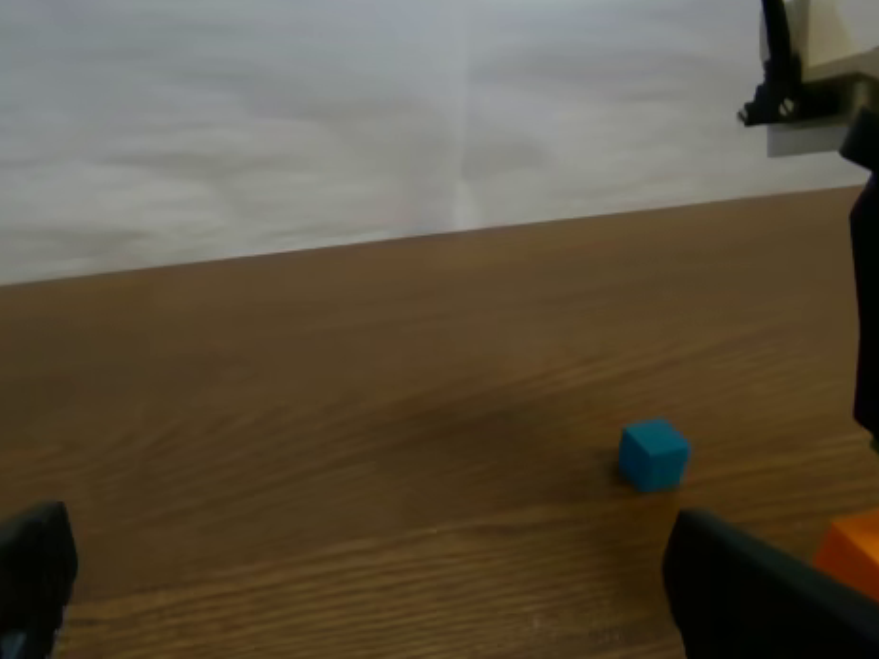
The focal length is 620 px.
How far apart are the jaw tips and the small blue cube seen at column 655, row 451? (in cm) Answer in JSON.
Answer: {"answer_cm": 28.6}
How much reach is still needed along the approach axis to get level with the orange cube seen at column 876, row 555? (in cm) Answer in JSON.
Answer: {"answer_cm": 9.9}
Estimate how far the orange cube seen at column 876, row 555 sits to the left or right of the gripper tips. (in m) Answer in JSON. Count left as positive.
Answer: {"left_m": -0.178}
